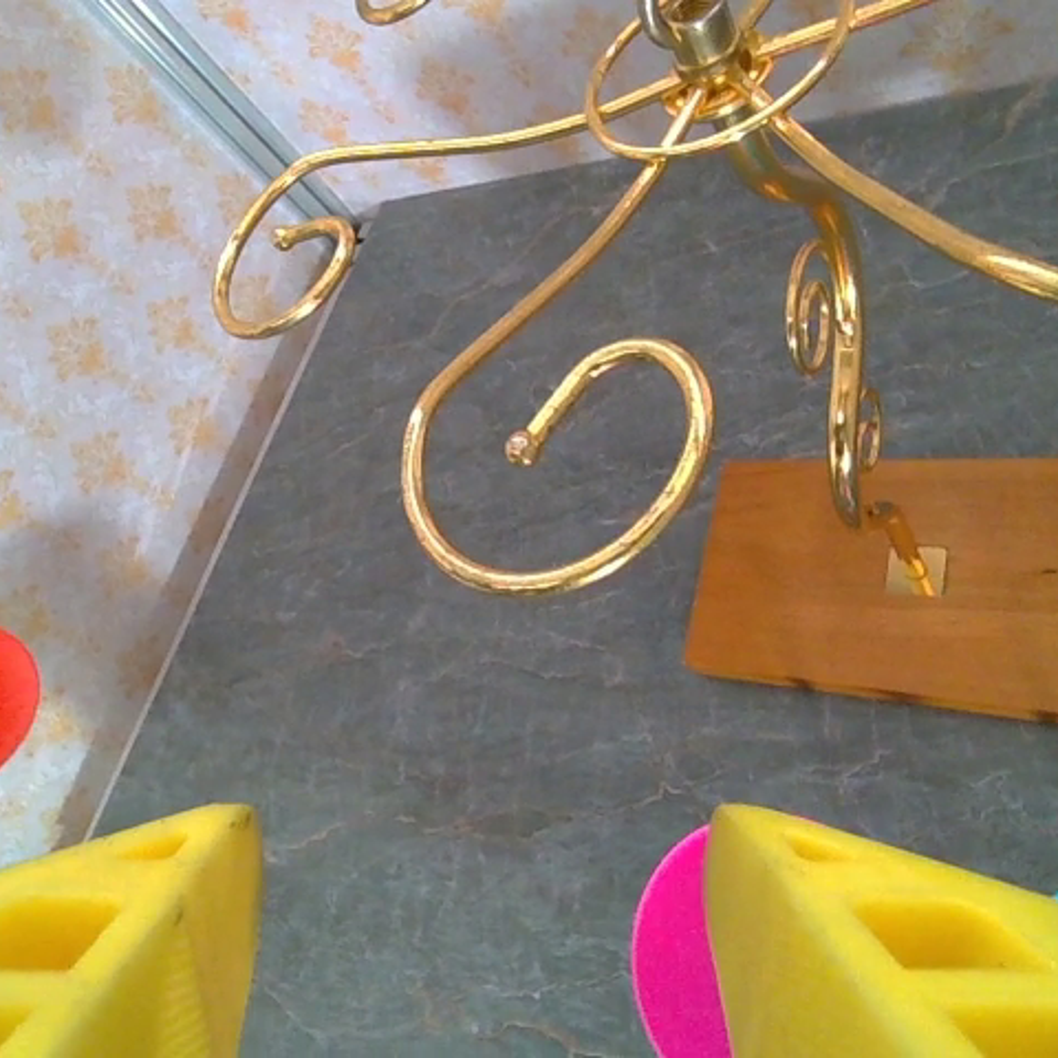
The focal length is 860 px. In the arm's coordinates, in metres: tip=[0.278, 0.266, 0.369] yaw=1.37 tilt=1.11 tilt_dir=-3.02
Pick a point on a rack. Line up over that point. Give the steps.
Rack: at (1048, 585)
Going straight down, the gripper lands at: (962, 1003)
Gap right in the image ≈ 0.080 m
Gap up in the image ≈ 0.156 m
Image right, in the arm's axes = (cos(yaw), sin(yaw)) = (cos(1.37), sin(1.37)) = (0.199, 0.980)
Image up, in the arm's axes = (-sin(yaw), cos(yaw)) = (-0.980, 0.199)
Move = gap right * image right + gap up * image up = 0.080 * (0.199, 0.980) + 0.156 * (-0.980, 0.199) = (-0.137, 0.109) m
New position = tip + move = (0.278, 0.266) + (-0.137, 0.109) = (0.141, 0.375) m
Length of the move = sqrt((-0.137)^2 + 0.109^2) = 0.175 m
Lined up before moving (within 0.02 m)? 0.175 >= 0.02, so no
